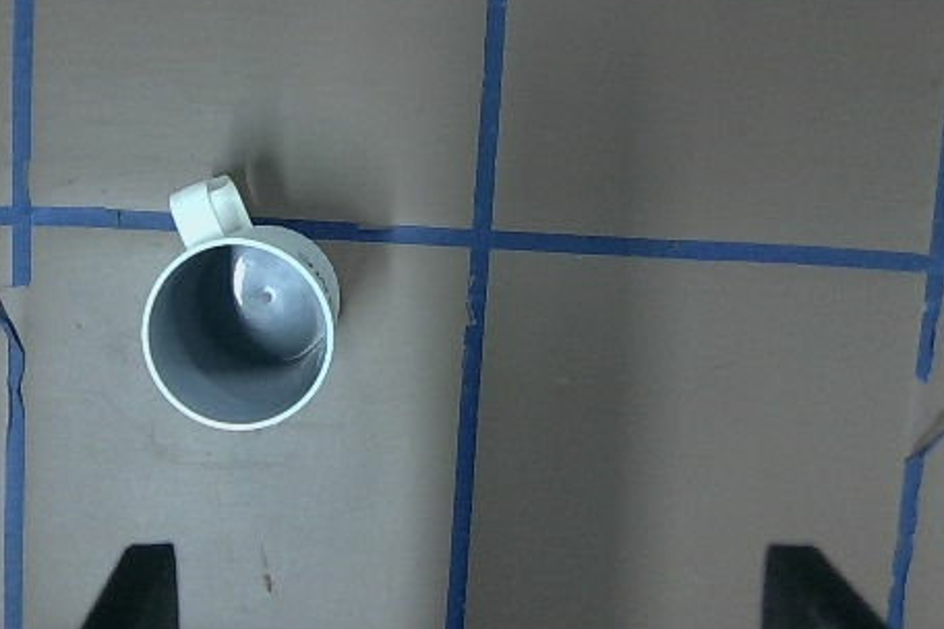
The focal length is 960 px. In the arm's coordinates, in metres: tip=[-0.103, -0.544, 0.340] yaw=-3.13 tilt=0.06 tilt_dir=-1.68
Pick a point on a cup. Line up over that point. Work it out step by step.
Cup: at (239, 332)
Where the gripper would land: (412, 299)
Gap right in the picture ≈ -0.091 m
Gap up in the picture ≈ -0.015 m
Picture right, in the arm's axes = (cos(yaw), sin(yaw)) = (cos(-3.13), sin(-3.13)) = (-1.000, -0.012)
Picture up, in the arm's axes = (-sin(yaw), cos(yaw)) = (0.012, -1.000)
Move = gap right · picture right + gap up · picture up = -0.091 · (-1.000, -0.012) + (-0.015) · (0.012, -1.000) = (0.091, 0.016) m
Goal = tip + move = (-0.103, -0.544) + (0.091, 0.016) = (-0.012, -0.528) m
Distance to move = √(0.091² + 0.016²) = 0.092 m
Lined up before the move (within 0.02 m)? 0.092 ≥ 0.02, so no
